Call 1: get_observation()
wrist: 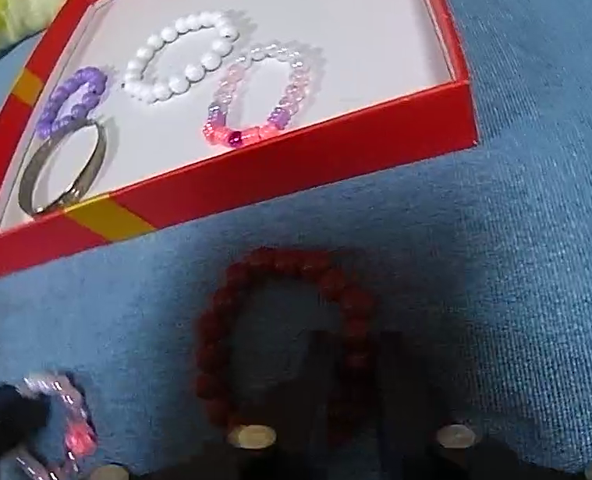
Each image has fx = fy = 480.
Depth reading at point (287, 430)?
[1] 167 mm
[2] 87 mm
[2]
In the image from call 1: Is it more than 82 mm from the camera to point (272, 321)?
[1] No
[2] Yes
[2]
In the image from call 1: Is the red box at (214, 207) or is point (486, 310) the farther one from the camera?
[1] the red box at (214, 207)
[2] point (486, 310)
[1]
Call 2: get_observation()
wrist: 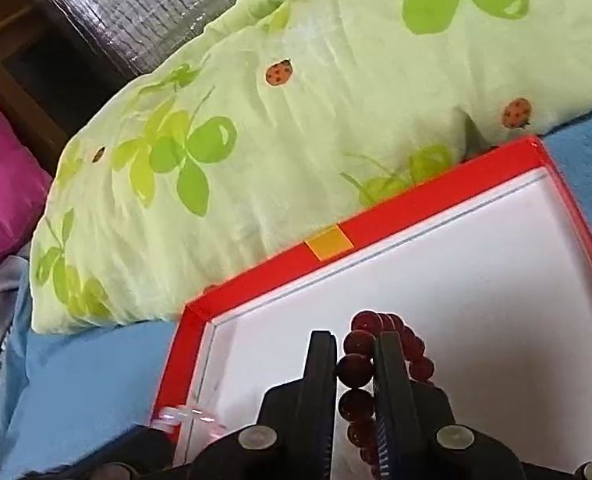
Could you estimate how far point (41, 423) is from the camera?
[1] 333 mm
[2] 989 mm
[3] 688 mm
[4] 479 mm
[4]
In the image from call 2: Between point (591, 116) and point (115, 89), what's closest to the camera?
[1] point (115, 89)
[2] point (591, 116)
[2]
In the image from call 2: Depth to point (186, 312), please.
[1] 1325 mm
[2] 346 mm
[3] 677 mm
[2]
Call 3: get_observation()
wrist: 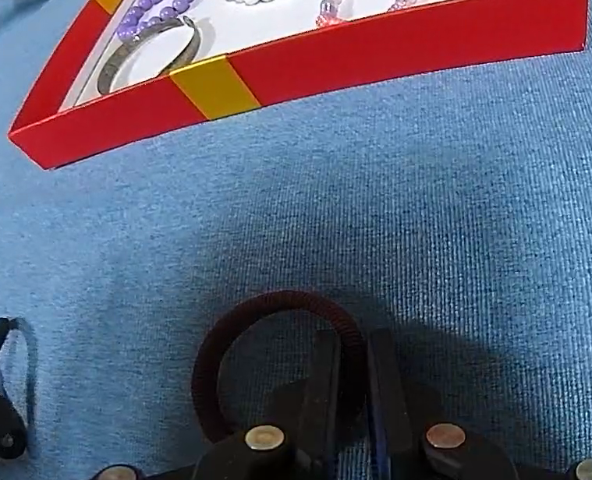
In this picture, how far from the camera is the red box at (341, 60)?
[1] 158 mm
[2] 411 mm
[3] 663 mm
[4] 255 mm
[1]
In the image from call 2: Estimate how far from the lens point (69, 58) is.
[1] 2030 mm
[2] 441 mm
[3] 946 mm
[3]
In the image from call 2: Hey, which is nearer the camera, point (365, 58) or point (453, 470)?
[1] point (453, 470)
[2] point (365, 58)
[1]
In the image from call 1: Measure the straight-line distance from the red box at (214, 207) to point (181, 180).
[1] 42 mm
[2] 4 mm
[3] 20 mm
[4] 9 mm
[3]
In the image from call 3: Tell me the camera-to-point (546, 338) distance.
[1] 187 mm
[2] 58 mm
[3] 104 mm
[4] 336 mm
[3]
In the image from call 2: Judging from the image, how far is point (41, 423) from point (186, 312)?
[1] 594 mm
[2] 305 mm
[2]
